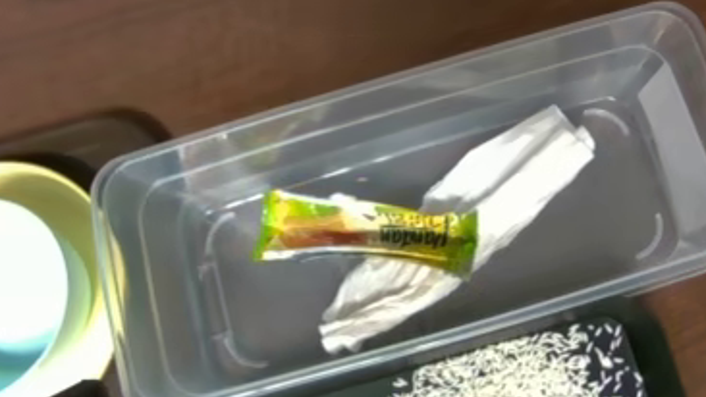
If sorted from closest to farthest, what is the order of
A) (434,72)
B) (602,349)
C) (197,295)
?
(434,72) < (602,349) < (197,295)

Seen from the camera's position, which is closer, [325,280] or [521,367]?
[521,367]

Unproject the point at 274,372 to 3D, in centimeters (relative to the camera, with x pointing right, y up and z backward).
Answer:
(-4.7, -10.7, -38.9)

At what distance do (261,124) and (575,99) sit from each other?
0.634 ft

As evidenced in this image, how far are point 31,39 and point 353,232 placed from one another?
0.952 feet

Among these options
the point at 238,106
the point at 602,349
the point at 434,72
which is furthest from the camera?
the point at 238,106

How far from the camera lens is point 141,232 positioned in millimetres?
344

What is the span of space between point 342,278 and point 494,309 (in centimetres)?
9.6

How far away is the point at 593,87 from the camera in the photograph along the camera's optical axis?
0.368 meters

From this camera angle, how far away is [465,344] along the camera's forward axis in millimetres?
371

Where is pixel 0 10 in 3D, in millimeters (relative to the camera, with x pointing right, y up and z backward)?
(-258, 139, -491)

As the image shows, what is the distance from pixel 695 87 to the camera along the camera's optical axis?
30.3 centimetres

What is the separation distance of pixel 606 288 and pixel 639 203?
0.098 m

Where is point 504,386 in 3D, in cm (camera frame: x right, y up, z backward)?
(9.1, -11.2, -36.4)

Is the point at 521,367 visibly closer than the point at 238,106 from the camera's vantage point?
Yes

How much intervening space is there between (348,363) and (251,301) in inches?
4.46

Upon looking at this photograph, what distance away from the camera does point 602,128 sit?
38.1 centimetres

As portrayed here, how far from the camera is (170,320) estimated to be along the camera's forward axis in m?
0.342

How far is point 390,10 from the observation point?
1.433ft

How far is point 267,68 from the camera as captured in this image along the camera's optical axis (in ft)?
1.451

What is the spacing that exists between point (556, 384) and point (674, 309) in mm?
85

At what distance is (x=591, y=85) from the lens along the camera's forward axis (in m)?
0.366
